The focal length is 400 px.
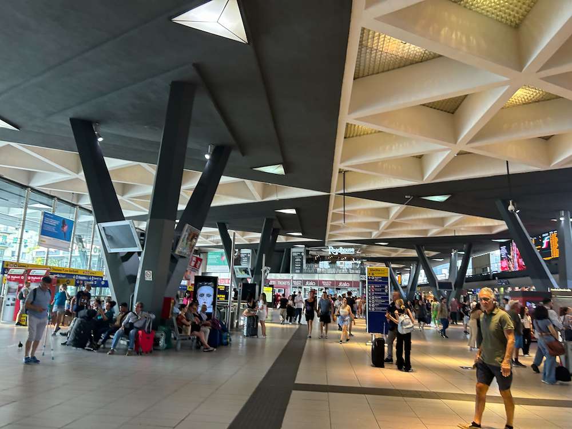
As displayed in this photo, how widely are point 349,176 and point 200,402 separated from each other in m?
13.6

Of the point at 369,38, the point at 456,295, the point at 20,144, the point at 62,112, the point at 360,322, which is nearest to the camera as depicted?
the point at 369,38

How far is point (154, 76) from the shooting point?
8.58 metres

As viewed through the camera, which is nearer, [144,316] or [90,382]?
[90,382]

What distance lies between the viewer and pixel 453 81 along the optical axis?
8617mm

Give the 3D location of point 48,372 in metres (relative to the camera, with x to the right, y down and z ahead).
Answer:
(-3.90, 2.60, 6.57)

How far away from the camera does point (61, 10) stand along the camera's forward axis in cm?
642

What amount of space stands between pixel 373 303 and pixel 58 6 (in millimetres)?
11387

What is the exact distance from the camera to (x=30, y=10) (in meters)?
6.43

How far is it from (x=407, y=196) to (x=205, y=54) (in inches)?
498

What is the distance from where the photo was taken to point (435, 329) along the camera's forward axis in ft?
70.7

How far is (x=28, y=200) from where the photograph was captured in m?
21.0

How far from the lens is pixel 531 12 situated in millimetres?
7281

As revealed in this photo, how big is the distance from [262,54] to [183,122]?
2840 millimetres

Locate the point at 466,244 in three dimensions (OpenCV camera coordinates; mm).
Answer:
(14485, 2410, 32094)

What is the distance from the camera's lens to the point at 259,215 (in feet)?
78.7

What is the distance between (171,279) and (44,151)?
9775 mm

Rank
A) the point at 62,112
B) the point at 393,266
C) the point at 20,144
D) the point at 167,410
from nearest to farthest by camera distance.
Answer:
the point at 167,410
the point at 62,112
the point at 20,144
the point at 393,266

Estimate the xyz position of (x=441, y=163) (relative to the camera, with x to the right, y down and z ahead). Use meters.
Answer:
(5.18, -1.69, 13.33)

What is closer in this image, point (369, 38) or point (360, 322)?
point (369, 38)

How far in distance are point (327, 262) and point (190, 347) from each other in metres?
36.3

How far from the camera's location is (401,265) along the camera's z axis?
201ft

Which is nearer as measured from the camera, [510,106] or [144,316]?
[144,316]
